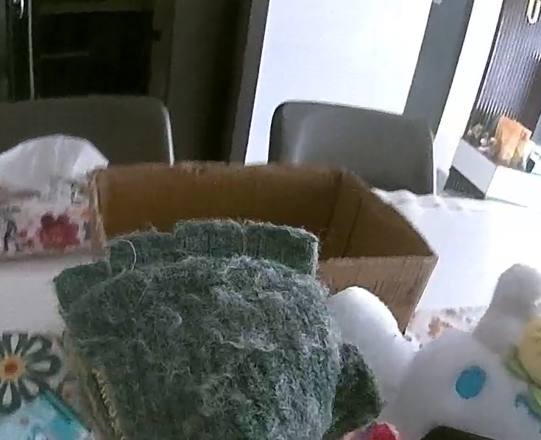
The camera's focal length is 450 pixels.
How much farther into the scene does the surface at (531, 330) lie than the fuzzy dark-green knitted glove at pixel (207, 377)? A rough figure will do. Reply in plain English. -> The range offset of the surface at (531, 330) beyond the fuzzy dark-green knitted glove at pixel (207, 377) is 0.05 m.
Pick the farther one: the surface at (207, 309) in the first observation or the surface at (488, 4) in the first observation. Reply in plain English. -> Looking at the surface at (207, 309) in the first observation and the surface at (488, 4) in the first observation, the one further back is the surface at (488, 4) in the first observation.
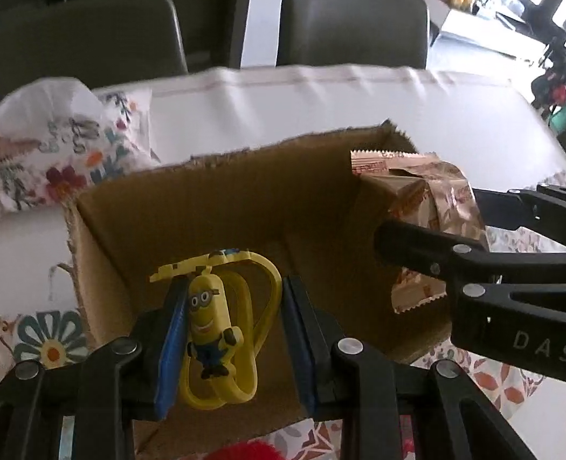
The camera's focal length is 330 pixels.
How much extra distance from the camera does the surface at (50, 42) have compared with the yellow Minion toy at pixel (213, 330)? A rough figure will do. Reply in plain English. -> The offset in depth of the surface at (50, 42) relative to the yellow Minion toy at pixel (213, 330) is 0.21 m.
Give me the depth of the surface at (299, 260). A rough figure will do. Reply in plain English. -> From where the picture was taken, the surface at (299, 260) is about 0.32 m away.
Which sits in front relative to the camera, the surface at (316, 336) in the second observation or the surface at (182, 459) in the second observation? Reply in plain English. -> In the comparison between the surface at (316, 336) in the second observation and the surface at (182, 459) in the second observation, the closer to the camera is the surface at (316, 336) in the second observation.
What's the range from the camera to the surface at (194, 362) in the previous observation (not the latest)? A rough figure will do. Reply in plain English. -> The scene depth at the surface at (194, 362) in the previous observation (not the latest) is 0.09 m.
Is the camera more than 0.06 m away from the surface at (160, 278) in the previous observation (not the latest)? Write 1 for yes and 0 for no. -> 1
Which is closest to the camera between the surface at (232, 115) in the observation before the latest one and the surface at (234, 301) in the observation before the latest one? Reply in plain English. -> Of the surface at (232, 115) in the observation before the latest one and the surface at (234, 301) in the observation before the latest one, the shallower in depth is the surface at (234, 301) in the observation before the latest one.
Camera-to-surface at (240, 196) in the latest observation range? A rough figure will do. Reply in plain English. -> The image puts the surface at (240, 196) in the latest observation at a depth of 0.23 m.
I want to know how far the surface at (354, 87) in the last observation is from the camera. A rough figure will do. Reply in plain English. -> The surface at (354, 87) in the last observation appears at a camera distance of 0.48 m.
